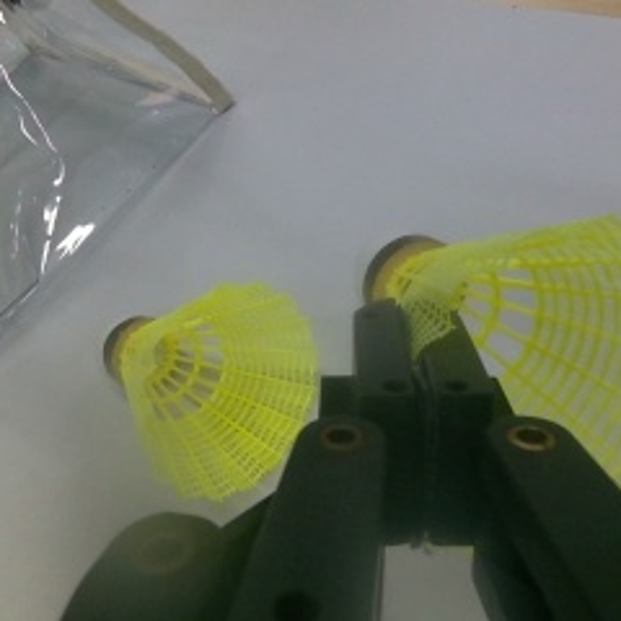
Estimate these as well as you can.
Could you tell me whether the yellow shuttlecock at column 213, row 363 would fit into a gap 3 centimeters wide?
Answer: no
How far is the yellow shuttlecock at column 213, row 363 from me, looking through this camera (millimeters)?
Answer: 199 millimeters
